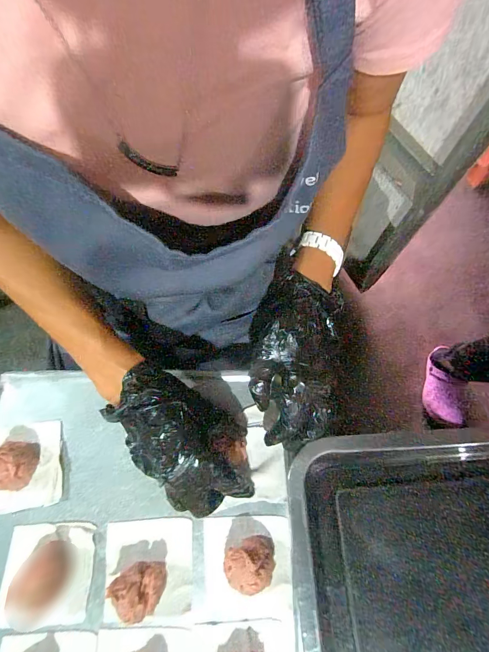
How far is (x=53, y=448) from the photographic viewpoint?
0.333 m

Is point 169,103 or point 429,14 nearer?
point 169,103

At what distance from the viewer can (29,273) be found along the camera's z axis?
266 mm

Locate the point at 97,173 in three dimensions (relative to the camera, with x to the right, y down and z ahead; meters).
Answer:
(-0.082, -0.086, 0.180)

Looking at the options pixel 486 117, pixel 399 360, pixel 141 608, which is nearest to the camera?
pixel 141 608

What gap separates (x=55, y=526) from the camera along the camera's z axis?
12.13 inches

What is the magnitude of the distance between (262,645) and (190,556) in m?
0.093

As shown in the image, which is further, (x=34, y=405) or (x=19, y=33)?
(x=34, y=405)

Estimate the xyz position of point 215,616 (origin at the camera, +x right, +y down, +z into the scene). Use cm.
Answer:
(-2.6, 26.2, 28.9)

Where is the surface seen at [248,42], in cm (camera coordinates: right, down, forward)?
(0.2, -13.0, 14.7)

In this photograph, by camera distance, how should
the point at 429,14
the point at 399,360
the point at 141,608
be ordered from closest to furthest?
the point at 429,14, the point at 141,608, the point at 399,360

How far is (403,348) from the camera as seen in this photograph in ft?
3.748

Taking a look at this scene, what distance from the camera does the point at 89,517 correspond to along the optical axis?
0.314 meters

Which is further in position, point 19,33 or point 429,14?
point 429,14

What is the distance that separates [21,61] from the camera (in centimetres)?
13.8

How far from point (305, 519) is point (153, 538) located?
0.487 feet

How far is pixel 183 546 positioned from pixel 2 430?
0.727ft

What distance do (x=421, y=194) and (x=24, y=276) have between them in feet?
2.601

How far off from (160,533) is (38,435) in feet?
0.534

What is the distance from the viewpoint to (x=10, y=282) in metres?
0.267

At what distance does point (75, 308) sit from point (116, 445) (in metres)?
0.154

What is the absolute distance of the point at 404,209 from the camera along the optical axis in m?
0.788

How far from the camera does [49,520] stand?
0.309m
